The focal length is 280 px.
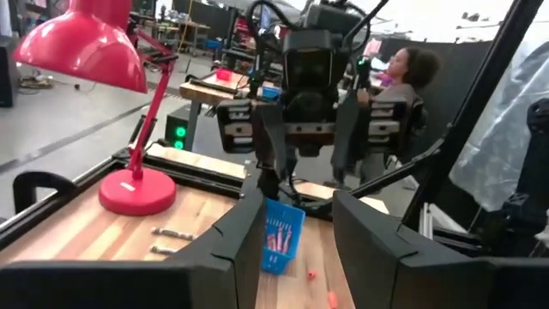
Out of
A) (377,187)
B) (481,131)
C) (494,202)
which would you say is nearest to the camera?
(377,187)

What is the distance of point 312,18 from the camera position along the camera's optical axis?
297 mm

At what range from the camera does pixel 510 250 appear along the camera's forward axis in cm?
68.4

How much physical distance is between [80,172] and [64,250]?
76.51 inches

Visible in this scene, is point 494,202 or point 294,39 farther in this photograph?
point 494,202

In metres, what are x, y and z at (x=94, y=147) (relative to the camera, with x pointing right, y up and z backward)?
(-1.581, 0.083, -2.400)

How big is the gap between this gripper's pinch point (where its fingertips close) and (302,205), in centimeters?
57.6

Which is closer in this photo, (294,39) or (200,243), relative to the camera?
(200,243)

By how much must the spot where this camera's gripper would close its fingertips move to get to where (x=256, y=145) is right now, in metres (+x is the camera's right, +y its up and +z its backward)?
(-0.029, 0.030, -0.169)

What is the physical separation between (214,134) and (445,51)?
3.247 m

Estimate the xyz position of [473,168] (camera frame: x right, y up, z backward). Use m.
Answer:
(1.757, -0.106, -2.444)

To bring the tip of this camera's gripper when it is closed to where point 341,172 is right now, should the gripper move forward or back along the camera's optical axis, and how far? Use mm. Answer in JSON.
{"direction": "forward", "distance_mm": 111}

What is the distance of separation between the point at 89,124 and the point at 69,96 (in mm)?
908

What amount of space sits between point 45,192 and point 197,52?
526.4 centimetres

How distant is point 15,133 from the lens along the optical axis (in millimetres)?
2286

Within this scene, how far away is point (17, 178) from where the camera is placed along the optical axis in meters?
0.487

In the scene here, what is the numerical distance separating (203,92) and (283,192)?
3.751ft

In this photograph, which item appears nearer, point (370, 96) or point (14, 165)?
point (370, 96)

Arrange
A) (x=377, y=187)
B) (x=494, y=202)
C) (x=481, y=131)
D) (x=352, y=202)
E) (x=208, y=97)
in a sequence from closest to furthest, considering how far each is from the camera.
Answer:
1. (x=352, y=202)
2. (x=377, y=187)
3. (x=208, y=97)
4. (x=494, y=202)
5. (x=481, y=131)

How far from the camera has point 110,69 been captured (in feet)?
0.909

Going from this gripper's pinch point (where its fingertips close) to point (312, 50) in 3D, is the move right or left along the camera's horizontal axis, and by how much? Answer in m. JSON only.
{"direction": "right", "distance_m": 0.023}

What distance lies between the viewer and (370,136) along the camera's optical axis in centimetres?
27.9

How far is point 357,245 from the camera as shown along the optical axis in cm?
7.9

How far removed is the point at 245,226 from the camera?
0.240 ft

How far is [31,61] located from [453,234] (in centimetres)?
89.4

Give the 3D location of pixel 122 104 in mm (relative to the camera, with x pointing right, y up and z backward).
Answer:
(-1968, 670, -3526)

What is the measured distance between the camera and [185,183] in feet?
2.182
